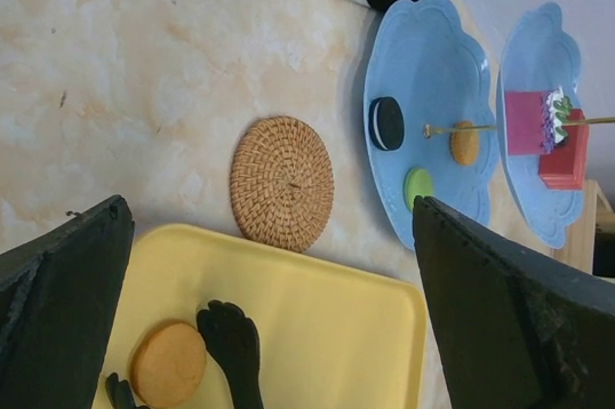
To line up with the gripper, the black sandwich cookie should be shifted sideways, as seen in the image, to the left.
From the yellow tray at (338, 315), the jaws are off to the left as seen in the photo.
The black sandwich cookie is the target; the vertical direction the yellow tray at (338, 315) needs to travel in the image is up.
